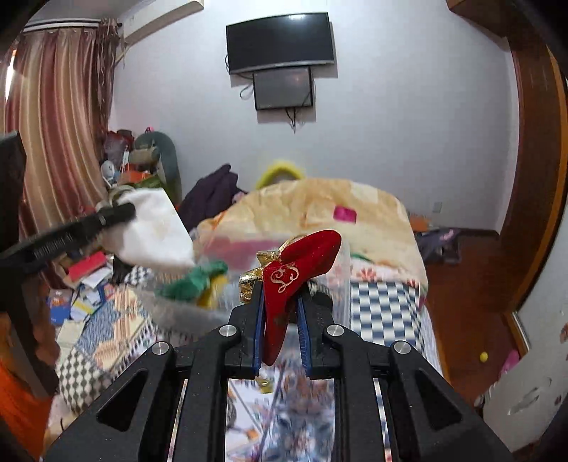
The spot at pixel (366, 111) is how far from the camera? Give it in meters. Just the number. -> 1.23
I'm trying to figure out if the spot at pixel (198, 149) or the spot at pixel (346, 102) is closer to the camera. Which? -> spot at pixel (346, 102)
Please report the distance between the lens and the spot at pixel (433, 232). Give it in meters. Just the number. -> 1.17
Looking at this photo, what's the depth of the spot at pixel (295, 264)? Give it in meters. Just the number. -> 0.11
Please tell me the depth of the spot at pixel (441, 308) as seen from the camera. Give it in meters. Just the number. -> 0.92
